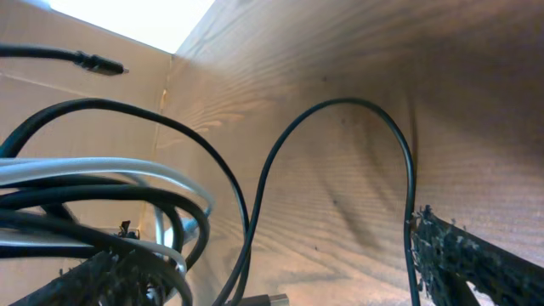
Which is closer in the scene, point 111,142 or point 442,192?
point 442,192

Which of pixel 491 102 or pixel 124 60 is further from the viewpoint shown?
pixel 124 60

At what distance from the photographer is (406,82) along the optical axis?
0.695ft

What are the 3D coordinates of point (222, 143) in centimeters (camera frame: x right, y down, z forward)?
(-8.0, -1.5, 47.0)

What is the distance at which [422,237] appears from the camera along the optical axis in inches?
3.42

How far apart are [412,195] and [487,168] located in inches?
1.86

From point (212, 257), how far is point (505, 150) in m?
0.38

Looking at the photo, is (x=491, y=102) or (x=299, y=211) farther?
(x=299, y=211)

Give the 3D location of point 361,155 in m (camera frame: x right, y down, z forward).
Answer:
(0.078, 0.003, 0.233)

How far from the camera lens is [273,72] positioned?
378 mm

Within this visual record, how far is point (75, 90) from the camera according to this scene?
31.10 inches

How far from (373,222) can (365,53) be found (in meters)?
0.15

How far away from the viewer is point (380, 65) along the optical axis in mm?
235

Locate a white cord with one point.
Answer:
(100,166)

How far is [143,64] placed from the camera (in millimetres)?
900

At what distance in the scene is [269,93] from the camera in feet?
1.23

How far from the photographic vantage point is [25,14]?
74.5cm

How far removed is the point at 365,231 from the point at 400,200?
0.126 ft
